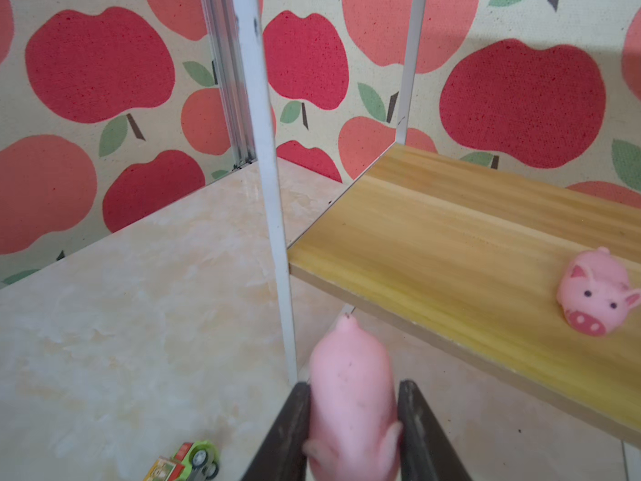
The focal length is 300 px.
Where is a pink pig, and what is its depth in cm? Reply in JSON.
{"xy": [350, 447], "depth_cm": 7.6}
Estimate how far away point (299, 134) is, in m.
0.602
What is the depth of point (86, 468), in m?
0.242
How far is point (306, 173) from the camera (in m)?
0.619
